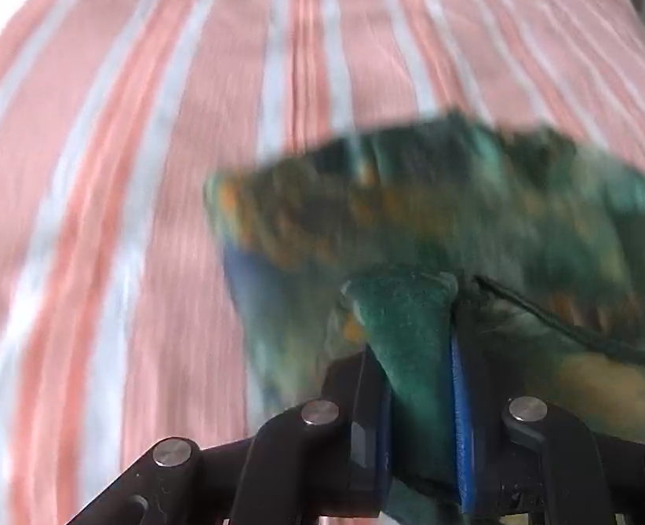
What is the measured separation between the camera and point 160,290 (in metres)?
0.344

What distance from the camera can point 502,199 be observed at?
0.403 metres

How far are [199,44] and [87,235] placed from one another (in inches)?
11.50

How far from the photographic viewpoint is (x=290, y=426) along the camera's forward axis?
0.081 m

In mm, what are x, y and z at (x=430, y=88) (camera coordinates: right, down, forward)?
(131, -217, 568)

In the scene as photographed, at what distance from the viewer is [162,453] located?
0.250 ft

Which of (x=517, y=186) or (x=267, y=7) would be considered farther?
(x=267, y=7)

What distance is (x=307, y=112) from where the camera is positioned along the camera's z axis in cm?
49.3

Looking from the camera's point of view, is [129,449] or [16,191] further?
[16,191]

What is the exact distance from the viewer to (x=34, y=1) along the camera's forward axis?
0.491 metres

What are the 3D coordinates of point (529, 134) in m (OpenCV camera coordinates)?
(0.245, -0.150, 0.527)

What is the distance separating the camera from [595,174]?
18.95 inches

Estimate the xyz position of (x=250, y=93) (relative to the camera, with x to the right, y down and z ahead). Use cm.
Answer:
(-8.1, -17.5, 49.3)

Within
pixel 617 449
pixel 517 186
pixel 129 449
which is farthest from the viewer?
pixel 517 186

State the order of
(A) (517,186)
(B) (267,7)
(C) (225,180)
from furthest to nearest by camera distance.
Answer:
(B) (267,7) > (A) (517,186) > (C) (225,180)

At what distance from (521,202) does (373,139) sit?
147 millimetres

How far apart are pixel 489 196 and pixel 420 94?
0.214 metres

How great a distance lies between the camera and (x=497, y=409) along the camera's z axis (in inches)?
3.13

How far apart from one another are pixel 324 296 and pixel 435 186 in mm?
159

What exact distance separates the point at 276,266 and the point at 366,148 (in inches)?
6.39

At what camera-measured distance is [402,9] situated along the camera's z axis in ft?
2.301

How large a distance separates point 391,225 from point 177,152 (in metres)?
0.210
